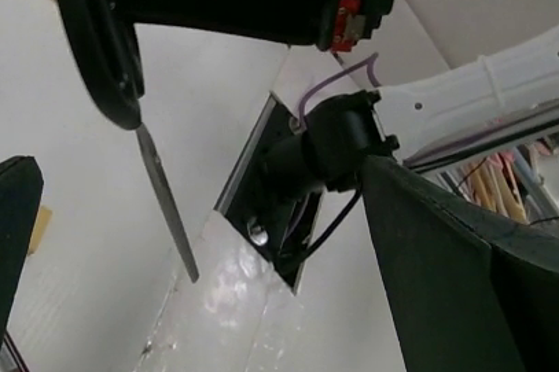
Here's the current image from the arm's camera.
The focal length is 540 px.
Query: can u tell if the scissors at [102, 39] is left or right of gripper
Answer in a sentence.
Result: Horizontally, the scissors at [102, 39] is offset from the gripper to the left.
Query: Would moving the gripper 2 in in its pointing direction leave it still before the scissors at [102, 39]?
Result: No
